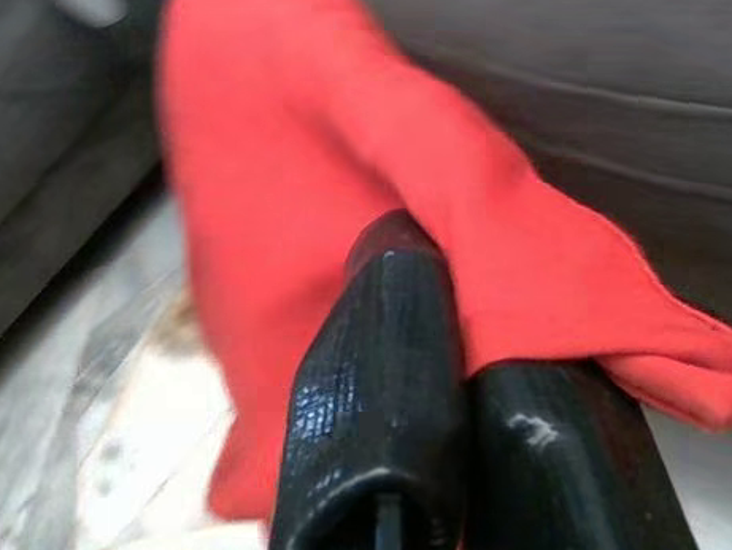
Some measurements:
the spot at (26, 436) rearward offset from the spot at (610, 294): 99 cm
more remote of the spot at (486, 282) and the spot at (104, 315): the spot at (104, 315)
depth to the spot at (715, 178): 27 cm
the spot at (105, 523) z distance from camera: 90 cm
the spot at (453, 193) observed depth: 8 cm
